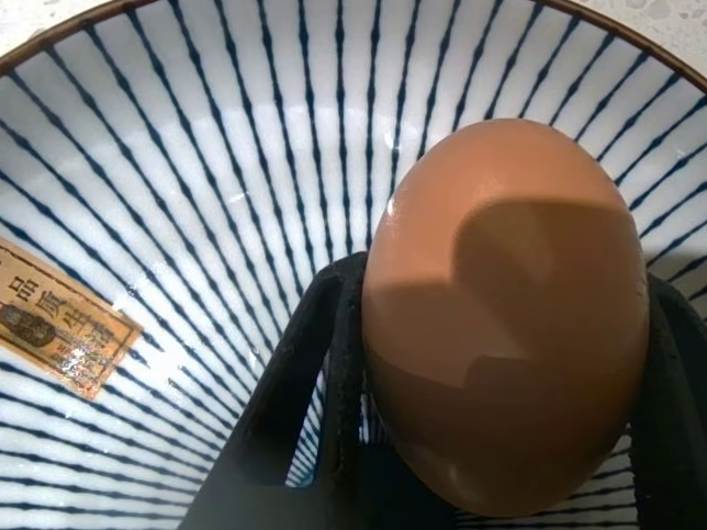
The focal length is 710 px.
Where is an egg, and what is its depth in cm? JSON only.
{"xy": [507, 309], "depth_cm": 8.8}
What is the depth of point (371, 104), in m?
0.120
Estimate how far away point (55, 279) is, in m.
0.117
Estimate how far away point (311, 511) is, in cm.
7.6
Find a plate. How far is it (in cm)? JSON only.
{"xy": [51, 143], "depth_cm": 10.9}
